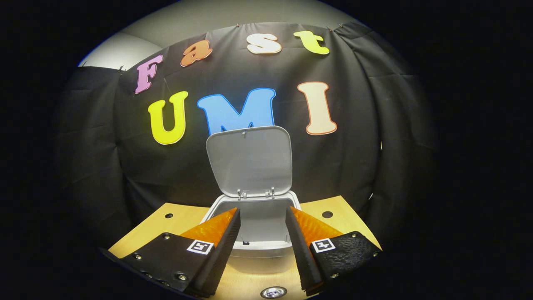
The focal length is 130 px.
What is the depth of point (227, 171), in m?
0.295
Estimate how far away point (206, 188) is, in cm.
60.9
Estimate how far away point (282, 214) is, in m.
0.330
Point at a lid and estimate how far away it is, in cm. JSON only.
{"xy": [248, 151], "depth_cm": 28.1}
